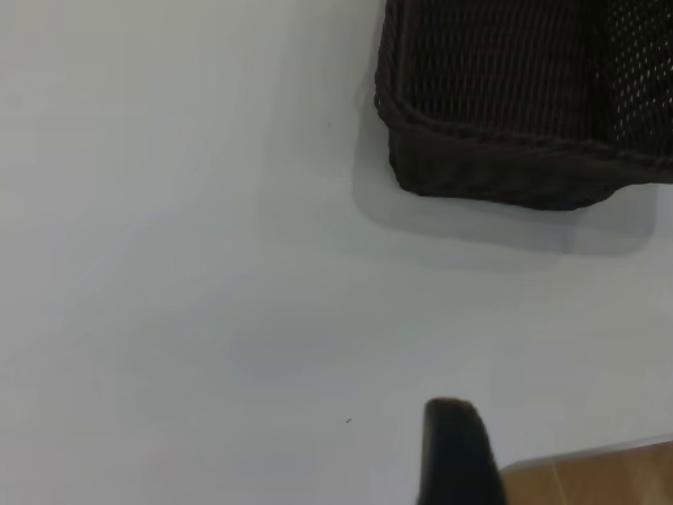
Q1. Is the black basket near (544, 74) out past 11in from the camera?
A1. yes

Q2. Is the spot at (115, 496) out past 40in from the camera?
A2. no

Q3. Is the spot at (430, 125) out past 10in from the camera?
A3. yes

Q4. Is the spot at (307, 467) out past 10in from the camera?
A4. yes

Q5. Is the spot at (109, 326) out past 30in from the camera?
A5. no

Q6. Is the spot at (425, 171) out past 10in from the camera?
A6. yes

